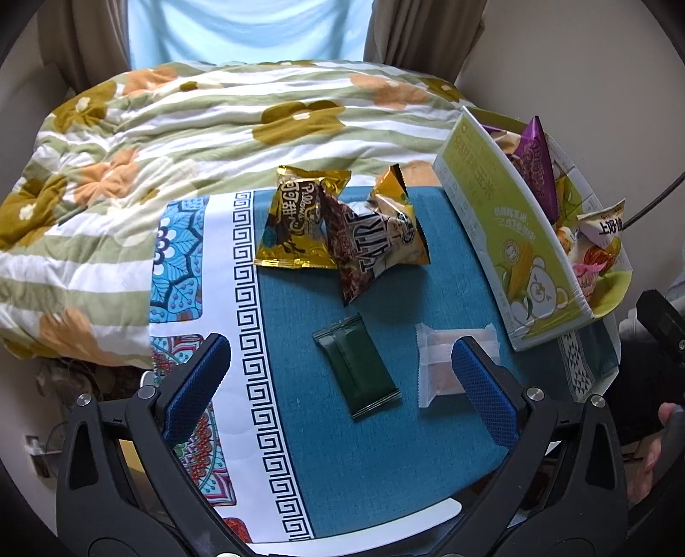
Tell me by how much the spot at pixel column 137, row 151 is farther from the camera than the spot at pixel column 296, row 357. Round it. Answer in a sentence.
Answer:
In this image, the spot at pixel column 137, row 151 is behind the spot at pixel column 296, row 357 by roughly 0.33 metres.
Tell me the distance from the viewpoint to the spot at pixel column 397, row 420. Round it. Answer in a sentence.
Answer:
The estimated depth of the spot at pixel column 397, row 420 from the camera is 0.22 metres.
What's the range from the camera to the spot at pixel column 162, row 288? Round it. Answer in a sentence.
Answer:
From where the picture was taken, the spot at pixel column 162, row 288 is about 0.24 metres away.
